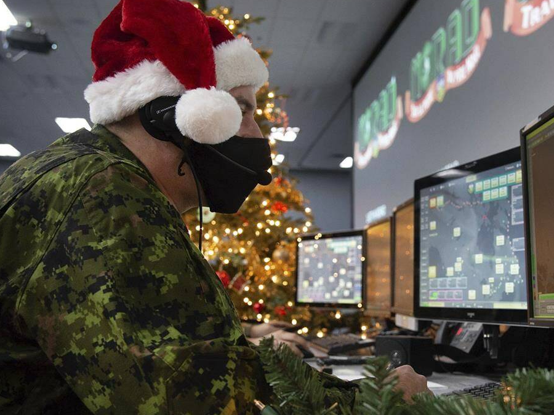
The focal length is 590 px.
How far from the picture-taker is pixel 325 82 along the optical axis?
6792mm

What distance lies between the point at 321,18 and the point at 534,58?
2736mm

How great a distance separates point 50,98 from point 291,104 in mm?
2919

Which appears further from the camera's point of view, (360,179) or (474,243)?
(360,179)

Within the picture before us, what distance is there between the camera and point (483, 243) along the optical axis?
1463mm

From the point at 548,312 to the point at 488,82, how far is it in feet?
8.33

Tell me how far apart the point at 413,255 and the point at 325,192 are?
31.6 ft

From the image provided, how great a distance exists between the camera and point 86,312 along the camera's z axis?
682mm

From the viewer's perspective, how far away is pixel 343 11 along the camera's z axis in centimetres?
514

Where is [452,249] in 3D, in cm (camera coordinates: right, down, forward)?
(49, 12, 161)

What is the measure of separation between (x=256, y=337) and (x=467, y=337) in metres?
0.98

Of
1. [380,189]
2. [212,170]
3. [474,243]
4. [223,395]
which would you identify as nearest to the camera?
[223,395]

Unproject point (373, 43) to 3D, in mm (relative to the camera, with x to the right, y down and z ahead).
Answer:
(938, -1590, 5756)

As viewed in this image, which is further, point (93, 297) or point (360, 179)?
point (360, 179)

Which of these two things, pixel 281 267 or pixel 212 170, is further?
pixel 281 267

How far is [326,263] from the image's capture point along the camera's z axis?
291cm

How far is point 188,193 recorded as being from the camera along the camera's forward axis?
1129 mm

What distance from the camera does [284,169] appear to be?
426cm

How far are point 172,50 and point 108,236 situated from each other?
466 mm

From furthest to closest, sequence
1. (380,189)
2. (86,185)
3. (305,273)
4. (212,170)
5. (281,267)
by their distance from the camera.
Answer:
(380,189)
(281,267)
(305,273)
(212,170)
(86,185)

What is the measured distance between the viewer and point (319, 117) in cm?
808

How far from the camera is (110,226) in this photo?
734mm

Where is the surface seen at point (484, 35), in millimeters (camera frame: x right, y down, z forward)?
(1203, -1002, 3396)
